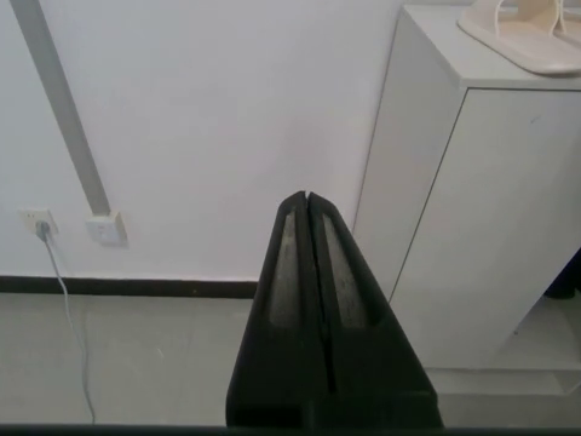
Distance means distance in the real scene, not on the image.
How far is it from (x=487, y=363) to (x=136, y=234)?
70.4cm

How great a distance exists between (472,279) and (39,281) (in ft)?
2.776

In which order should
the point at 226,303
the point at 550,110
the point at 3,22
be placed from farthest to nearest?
the point at 226,303, the point at 3,22, the point at 550,110

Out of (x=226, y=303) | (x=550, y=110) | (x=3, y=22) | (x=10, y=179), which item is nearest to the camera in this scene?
(x=550, y=110)

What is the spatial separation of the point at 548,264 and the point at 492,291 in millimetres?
78

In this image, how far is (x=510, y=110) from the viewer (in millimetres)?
370

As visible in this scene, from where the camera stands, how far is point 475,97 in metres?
0.357

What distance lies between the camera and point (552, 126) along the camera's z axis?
38.5cm

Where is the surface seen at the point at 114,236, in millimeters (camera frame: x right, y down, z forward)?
(-339, 36, 739)

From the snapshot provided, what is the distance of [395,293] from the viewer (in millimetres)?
555

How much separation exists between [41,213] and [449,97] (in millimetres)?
708

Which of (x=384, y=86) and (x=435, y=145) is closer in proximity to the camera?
(x=435, y=145)

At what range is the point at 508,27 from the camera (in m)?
0.414

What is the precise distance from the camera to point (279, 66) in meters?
0.571

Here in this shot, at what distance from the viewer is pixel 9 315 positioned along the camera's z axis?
81.9 cm

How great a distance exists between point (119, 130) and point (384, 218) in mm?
433

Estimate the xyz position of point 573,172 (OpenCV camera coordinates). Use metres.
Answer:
(0.297, -0.048, 0.425)

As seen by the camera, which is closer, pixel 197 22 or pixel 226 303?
pixel 197 22

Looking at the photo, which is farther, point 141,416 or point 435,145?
point 141,416

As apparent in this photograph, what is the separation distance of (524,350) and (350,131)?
54.8 cm

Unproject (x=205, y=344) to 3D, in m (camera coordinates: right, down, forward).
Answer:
(-0.183, 0.268, 0.825)

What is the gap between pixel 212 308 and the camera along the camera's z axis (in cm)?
87.7

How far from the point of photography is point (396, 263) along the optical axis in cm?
53.0
